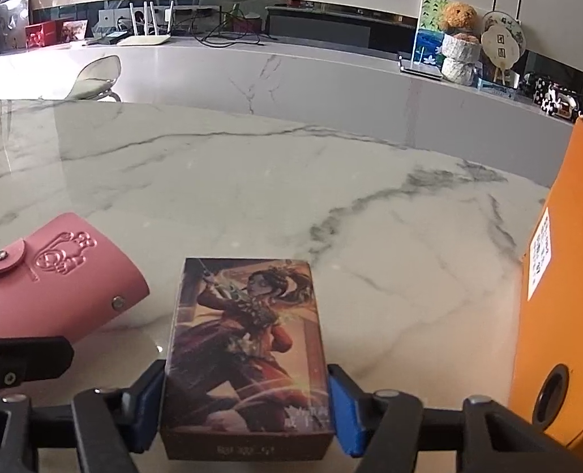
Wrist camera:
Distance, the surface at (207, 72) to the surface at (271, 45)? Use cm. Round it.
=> Looks like 26 cm.
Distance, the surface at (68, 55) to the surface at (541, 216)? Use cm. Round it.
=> Looks like 181 cm.
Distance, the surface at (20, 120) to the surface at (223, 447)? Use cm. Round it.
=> Looks like 52 cm.
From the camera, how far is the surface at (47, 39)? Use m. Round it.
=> 1.64 m.
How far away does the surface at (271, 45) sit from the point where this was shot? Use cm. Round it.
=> 149 cm.
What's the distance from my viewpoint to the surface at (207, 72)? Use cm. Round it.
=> Roughly 145 cm from the viewpoint.
